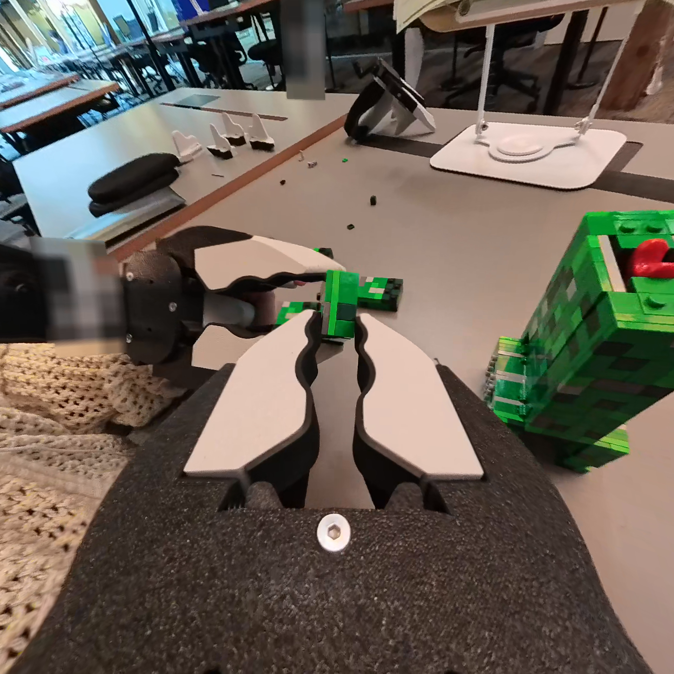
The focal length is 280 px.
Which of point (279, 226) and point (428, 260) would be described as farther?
point (279, 226)

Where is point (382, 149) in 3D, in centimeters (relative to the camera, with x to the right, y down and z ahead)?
(8.6, -35.4, 53.5)

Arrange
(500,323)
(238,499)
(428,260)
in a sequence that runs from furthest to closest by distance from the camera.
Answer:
(428,260)
(500,323)
(238,499)

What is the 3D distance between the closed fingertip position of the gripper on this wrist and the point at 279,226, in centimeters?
35.8

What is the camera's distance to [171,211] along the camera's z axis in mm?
521

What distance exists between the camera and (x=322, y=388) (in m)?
0.26

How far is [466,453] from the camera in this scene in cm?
6.7

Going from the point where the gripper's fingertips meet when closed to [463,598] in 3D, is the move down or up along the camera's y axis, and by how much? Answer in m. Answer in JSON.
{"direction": "down", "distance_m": 0.049}

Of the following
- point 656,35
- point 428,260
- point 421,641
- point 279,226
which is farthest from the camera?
point 656,35

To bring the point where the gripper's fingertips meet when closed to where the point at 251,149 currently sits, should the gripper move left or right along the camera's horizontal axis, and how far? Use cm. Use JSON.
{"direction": "left", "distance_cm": 19.0}

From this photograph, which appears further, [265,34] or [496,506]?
[265,34]

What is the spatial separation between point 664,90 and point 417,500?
307.8 cm

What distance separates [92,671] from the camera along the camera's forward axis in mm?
36

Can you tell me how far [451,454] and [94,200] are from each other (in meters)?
0.77

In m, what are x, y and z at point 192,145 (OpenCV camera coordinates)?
(-0.337, -0.447, 0.659)

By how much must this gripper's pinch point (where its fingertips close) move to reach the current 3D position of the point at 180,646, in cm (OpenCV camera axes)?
(-2.1, 5.1, -10.5)

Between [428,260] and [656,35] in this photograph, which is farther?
[656,35]

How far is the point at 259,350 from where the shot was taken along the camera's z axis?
100 mm

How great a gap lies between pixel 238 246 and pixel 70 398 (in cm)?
22.1

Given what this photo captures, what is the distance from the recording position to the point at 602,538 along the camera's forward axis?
16.7 centimetres

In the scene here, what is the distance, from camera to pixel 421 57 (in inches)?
77.84

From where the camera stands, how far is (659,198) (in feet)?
1.04

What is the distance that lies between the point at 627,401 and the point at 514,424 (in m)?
0.06

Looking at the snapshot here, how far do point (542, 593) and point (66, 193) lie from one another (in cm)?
104.8

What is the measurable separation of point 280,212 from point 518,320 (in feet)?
1.28

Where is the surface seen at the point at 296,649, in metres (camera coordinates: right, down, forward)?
(-0.005, 0.042, 0.038)

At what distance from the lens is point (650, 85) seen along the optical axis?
5.682 feet
